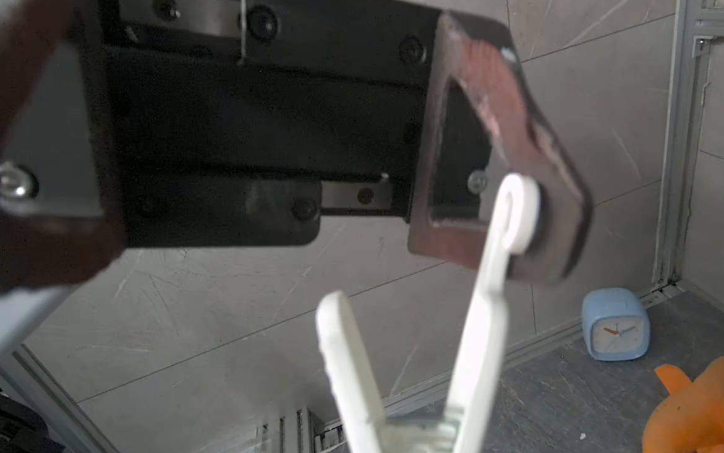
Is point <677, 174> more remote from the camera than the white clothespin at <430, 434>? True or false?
True.
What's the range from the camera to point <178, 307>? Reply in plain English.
Somewhere near 624 millimetres.
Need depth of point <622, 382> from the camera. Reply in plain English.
The camera is 562 millimetres from point <622, 382>.
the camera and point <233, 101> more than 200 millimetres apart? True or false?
False.
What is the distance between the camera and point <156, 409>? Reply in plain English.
About 681 millimetres from the camera.
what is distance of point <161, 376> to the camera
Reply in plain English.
Roughly 661 millimetres from the viewpoint.
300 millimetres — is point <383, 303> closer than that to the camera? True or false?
False.
